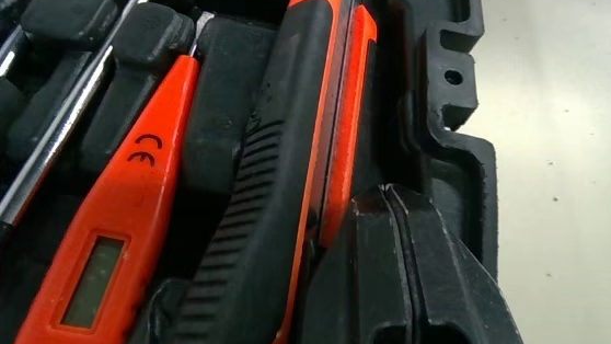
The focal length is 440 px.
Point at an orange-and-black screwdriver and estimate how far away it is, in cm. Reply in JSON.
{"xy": [71, 336], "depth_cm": 7.3}
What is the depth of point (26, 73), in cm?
10.4
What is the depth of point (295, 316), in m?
0.067
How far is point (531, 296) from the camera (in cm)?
10.9
